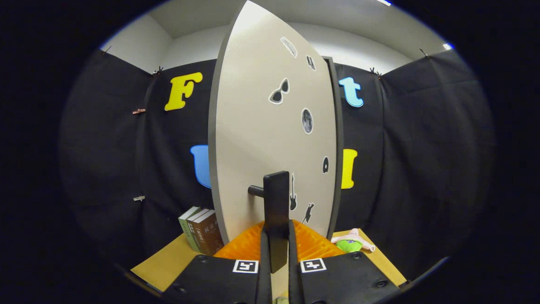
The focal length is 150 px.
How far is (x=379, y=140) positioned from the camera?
0.872 meters

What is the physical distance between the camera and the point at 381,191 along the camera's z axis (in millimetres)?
860

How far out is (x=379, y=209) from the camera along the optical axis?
850mm

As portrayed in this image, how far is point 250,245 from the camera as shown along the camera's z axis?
0.297 ft

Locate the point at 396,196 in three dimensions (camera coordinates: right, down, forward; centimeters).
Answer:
(91.6, 36.9, 77.4)

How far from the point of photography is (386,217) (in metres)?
0.799

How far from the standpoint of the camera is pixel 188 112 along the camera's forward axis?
79.7cm

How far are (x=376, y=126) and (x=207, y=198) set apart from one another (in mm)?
1239

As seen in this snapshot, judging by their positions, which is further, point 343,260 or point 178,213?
point 178,213

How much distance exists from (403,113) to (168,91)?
1655 millimetres

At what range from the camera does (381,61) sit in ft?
3.134

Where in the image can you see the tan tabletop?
(164, 265)

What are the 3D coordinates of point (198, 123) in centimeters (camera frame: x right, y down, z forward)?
(-41.8, -19.4, 80.2)

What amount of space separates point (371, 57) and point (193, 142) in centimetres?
180.2

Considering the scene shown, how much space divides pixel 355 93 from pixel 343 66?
0.860 ft

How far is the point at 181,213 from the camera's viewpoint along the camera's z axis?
820 millimetres
